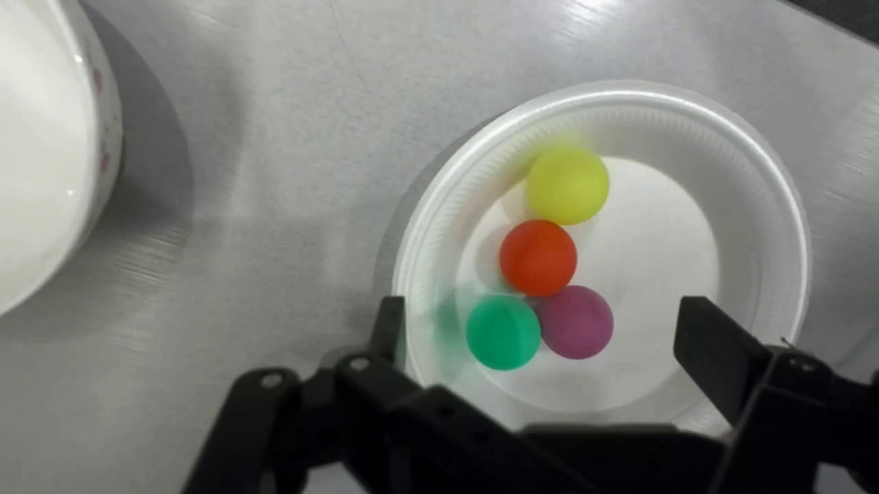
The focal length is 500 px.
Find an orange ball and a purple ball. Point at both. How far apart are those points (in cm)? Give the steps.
Orange ball: pixel (539, 259), depth ≈ 25.1 cm
Purple ball: pixel (580, 322), depth ≈ 25.7 cm
Offset across the image ≈ 4.0 cm
Depth offset = 25.7 - 25.1 = 0.6 cm
Distance = sqrt(offset across the image^2 + depth offset^2) = sqrt(4.0^2 + 0.6^2) = 4.0 cm
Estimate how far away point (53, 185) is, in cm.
23.8
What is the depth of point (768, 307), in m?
0.279
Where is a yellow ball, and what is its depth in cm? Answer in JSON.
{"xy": [570, 182], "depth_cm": 24.2}
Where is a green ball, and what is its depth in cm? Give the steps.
Position in the image: (501, 333)
Edges: (502, 294), (502, 370)
Apparent span = 370 - 294 = 76 px
Physical span ≈ 3.9 cm
Depth = focal length * physical span / apparent span = 500 * 3.9 / 76 = 25.7 cm
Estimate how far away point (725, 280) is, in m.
0.291
